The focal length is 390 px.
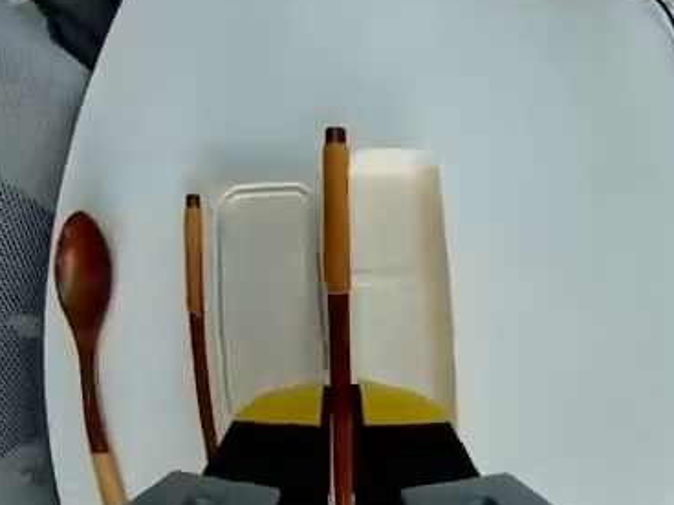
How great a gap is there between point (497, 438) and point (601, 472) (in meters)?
0.099

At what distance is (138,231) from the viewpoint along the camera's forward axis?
194 millimetres

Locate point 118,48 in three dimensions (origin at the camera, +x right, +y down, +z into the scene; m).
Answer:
(-0.158, -0.142, 0.217)

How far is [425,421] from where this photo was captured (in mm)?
90

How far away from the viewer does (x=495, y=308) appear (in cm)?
20.0

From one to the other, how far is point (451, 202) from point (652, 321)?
0.589ft

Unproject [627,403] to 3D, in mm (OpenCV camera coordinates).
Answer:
(194, 108, 192)

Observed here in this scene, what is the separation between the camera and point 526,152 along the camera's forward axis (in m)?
0.221

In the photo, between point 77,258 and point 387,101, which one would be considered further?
point 387,101

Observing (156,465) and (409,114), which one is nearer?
(156,465)

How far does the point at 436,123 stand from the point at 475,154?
1.18 inches

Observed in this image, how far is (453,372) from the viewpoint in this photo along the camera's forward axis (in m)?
0.187

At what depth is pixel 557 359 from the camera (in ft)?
0.643

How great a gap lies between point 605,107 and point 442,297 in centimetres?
21.2

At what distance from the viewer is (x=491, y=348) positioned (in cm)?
19.5

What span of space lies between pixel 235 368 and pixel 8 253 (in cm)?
16.2

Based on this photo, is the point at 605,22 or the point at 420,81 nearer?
the point at 420,81

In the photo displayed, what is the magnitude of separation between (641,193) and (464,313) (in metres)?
0.180

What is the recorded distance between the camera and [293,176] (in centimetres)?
20.6

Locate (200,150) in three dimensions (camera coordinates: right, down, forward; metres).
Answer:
(-0.078, -0.057, 0.206)

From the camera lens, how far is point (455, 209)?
0.209 m
